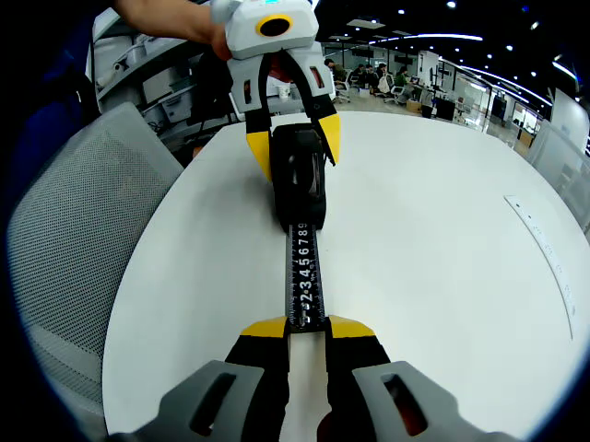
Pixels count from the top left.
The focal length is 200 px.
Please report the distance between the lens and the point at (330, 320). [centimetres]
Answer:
10 centimetres
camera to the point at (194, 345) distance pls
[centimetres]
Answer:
11 centimetres
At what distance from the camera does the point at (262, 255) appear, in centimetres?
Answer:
17 centimetres
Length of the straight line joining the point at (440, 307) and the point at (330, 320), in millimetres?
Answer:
100 millimetres
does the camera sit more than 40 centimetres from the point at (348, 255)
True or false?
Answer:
False
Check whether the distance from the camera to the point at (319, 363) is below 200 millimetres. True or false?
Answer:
True
